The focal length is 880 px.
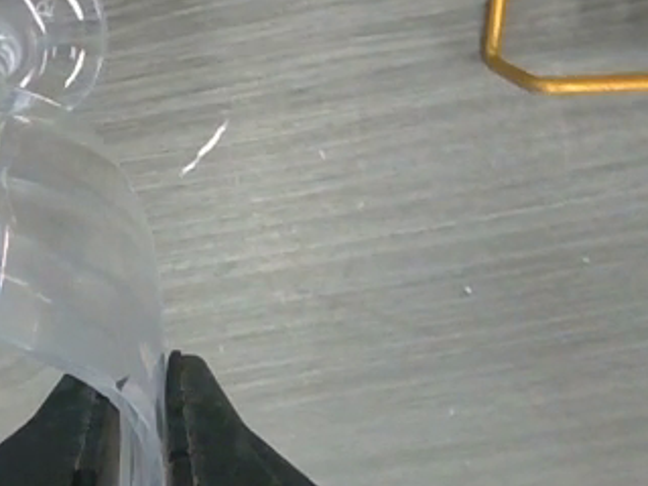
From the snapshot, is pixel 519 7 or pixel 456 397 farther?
pixel 456 397

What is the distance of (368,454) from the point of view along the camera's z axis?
1.213 ft

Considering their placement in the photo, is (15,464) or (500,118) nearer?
(15,464)

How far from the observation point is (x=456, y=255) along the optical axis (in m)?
0.34

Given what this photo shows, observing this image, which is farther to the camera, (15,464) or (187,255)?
(187,255)

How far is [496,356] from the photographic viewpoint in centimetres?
36.1

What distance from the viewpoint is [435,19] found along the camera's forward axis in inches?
12.24

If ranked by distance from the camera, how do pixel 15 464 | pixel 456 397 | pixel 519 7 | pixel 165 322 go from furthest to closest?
pixel 456 397 → pixel 165 322 → pixel 519 7 → pixel 15 464

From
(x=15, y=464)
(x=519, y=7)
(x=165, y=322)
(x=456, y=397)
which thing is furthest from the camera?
(x=456, y=397)

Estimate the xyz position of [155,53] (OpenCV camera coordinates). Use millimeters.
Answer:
(-59, -65, 300)

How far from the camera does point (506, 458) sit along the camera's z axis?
1.244 ft

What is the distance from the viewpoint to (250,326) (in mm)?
341

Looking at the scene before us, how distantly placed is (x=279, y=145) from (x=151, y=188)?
49mm

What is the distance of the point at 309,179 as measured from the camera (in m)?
0.32

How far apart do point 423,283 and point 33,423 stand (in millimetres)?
257

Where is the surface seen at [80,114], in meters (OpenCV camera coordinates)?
(-0.086, -0.045, 0.300)

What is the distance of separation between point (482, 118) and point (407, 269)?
61 mm

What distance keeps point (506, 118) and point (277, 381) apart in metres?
0.13

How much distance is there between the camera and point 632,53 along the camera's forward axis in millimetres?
326

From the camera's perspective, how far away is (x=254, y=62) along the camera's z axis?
30.6cm

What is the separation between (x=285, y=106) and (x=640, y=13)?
123mm

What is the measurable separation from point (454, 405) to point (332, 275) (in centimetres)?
7.7

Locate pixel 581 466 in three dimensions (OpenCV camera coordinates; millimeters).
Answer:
(103, 92, 385)
